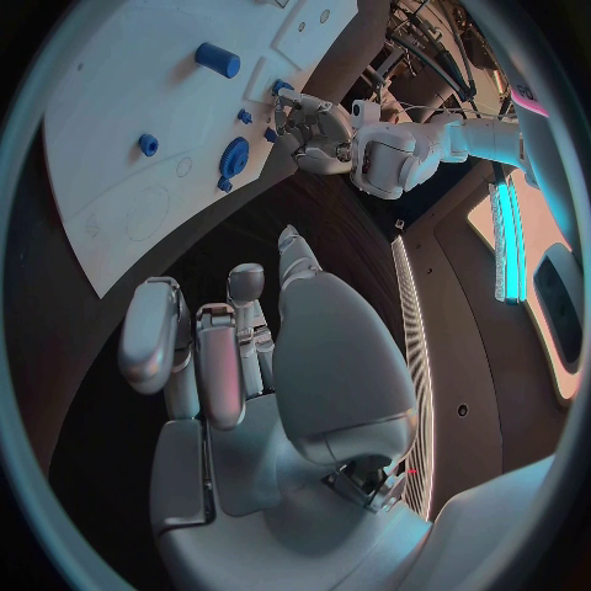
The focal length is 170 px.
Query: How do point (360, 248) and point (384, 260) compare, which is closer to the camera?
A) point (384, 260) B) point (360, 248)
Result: B) point (360, 248)
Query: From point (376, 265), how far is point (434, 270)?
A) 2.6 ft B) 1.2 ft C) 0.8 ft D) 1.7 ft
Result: A) 2.6 ft
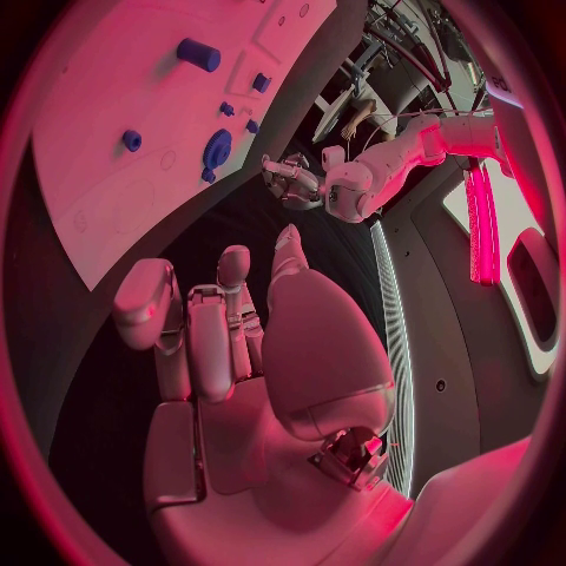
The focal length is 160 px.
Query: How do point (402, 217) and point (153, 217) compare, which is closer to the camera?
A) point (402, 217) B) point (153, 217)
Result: B) point (153, 217)
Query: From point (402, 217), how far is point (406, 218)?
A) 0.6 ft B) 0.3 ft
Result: B) 0.3 ft
